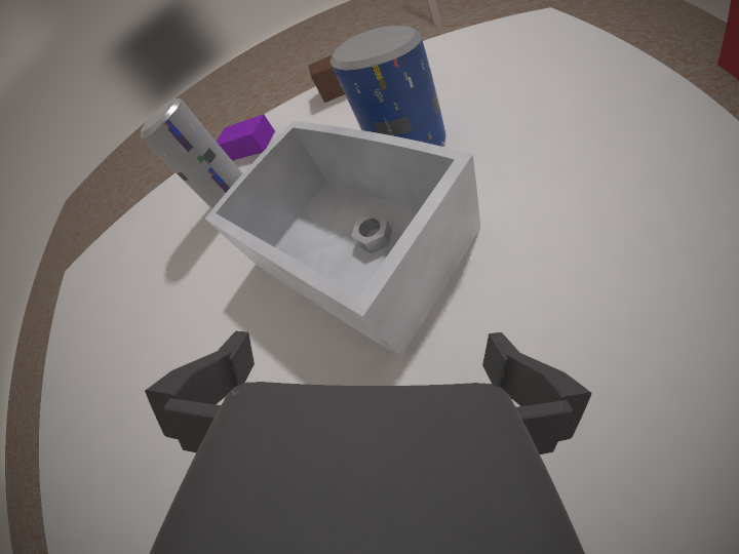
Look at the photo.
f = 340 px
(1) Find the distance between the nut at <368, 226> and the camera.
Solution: 25.7 centimeters from the camera.
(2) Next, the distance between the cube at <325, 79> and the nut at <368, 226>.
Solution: That's roughly 24.2 centimeters.
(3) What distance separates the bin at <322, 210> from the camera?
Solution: Looks like 29.1 centimeters.
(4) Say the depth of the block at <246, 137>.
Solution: The block at <246, 137> sits about 36.4 centimeters away.
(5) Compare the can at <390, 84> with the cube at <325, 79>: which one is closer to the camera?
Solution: It's the can.
